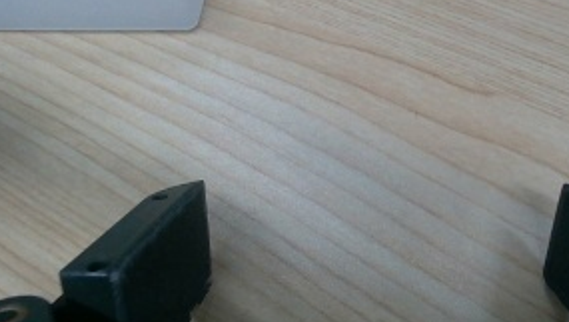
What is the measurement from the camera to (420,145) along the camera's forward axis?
0.114m

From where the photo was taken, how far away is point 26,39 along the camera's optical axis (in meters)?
0.151

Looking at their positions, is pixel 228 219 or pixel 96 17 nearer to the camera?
pixel 228 219

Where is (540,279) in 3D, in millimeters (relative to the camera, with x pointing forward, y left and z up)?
(92, -59, -27)

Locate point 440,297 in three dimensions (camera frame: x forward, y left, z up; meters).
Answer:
(0.093, -0.035, -0.031)

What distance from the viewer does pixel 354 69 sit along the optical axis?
0.428ft

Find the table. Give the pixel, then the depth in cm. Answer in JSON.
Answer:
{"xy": [392, 101], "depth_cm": 12.3}

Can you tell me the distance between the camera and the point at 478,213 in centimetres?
10.2

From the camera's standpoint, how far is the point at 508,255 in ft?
0.314

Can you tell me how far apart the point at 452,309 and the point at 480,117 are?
0.055 m

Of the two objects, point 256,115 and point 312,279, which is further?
point 256,115

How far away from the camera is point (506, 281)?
0.093 meters

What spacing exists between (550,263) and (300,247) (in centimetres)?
5.7

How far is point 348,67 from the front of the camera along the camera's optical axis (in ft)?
0.430

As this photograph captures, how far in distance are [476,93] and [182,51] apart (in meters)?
0.090

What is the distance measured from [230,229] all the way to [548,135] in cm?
8.8

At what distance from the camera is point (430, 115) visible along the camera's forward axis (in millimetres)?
119

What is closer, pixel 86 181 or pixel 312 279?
pixel 312 279
